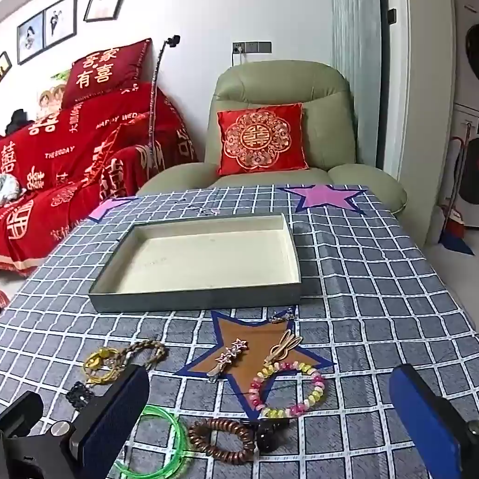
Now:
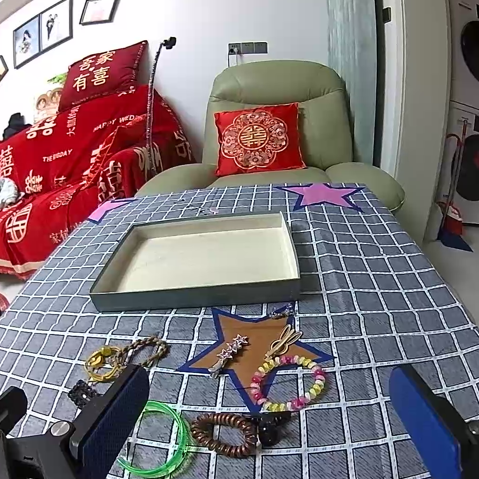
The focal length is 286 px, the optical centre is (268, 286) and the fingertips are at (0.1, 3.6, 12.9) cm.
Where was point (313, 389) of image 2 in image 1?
[312, 396]
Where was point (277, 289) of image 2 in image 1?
[278, 293]
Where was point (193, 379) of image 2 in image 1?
[191, 383]
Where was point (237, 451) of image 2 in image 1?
[235, 457]
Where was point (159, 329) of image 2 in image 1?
[158, 332]
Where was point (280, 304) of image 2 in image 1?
[281, 308]
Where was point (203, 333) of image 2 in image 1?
[202, 337]
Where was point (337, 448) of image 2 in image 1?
[335, 456]
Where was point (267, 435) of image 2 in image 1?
[265, 441]
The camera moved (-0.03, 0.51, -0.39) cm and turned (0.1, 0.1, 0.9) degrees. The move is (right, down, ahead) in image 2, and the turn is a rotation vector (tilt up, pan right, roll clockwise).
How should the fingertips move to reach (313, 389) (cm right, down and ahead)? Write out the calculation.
In image 1: (312, 396)
Lens distortion: small
Corrected for the turn = (312, 396) rotated by (-0.1, -0.1, -0.9) degrees = (313, 396)
Parallax in y = 396 - 389 = 7 px, too small to triangulate
Depth ≈ 25.5 cm
Right of the camera ≈ 4.3 cm
Down from the camera ≈ 9.7 cm
From the fingertips = (right, down, depth) - fingertips = (4.3, 9.7, 25.5) - (0.1, 3.6, 12.9) = (4.2, 6.1, 12.6) cm
Between the fingers? no
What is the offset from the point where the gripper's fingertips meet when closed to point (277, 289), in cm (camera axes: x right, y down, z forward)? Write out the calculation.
In image 1: (278, 293)
Lens distortion: small
Corrected for the turn = (278, 293) rotated by (-0.1, -0.1, -0.9) degrees = (278, 293)
Parallax in y = 293 - 289 = 4 px, too small to triangulate
Depth ≈ 35.3 cm
Right of the camera = (x - centre x) * depth / focal length = (277 - 268) * 35.3 / 286 = 1.1 cm
Down from the camera = (y - centre y) * depth / focal length = (289 - 286) * 35.3 / 286 = 0.4 cm
From the fingertips = (right, down, depth) - fingertips = (1.1, 0.4, 35.3) - (0.1, 3.6, 12.9) = (1.0, -3.2, 22.4) cm
Between the fingers? no
